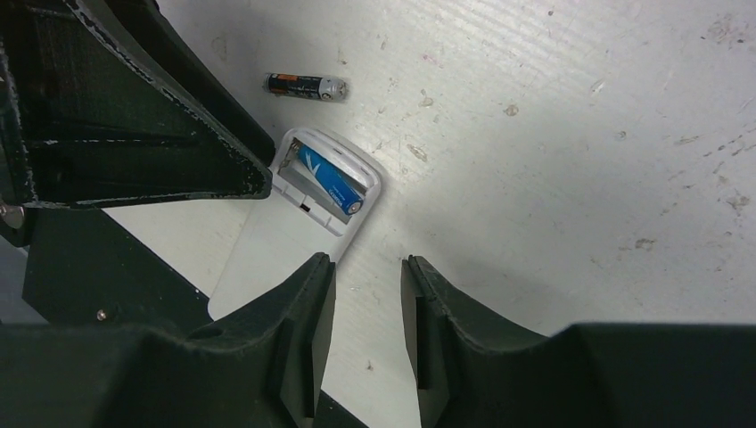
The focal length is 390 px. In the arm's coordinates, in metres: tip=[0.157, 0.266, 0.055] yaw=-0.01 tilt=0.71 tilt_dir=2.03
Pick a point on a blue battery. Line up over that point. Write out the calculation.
Blue battery: at (348, 200)
Where the gripper would land: (404, 227)
Gap right in the image ≈ -0.024 m
Gap up in the image ≈ 0.014 m
Image right, in the arm's axes = (cos(yaw), sin(yaw)) = (cos(-0.01), sin(-0.01)) = (1.000, -0.010)
Image up, in the arm's axes = (-sin(yaw), cos(yaw)) = (0.010, 1.000)
Move = gap right × image right + gap up × image up = -0.024 × (1.000, -0.010) + 0.014 × (0.010, 1.000) = (-0.024, 0.014) m
Target = tip + move = (0.157, 0.266) + (-0.024, 0.014) = (0.133, 0.280) m
Length of the move = √((-0.024)² + 0.014²) = 0.028 m
Lined up already (within 0.02 m)? 0.028 ≥ 0.02, so no
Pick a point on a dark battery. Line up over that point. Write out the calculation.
Dark battery: at (324, 88)
Where the gripper would land: (404, 227)
Gap right in the image ≈ -0.038 m
Gap up in the image ≈ 0.066 m
Image right, in the arm's axes = (cos(yaw), sin(yaw)) = (cos(-0.01), sin(-0.01)) = (1.000, -0.010)
Image up, in the arm's axes = (-sin(yaw), cos(yaw)) = (0.010, 1.000)
Move = gap right × image right + gap up × image up = -0.038 × (1.000, -0.010) + 0.066 × (0.010, 1.000) = (-0.037, 0.066) m
Target = tip + move = (0.157, 0.266) + (-0.037, 0.066) = (0.120, 0.332) m
Length of the move = √((-0.037)² + 0.066²) = 0.076 m
Lined up already (within 0.02 m)? 0.076 ≥ 0.02, so no
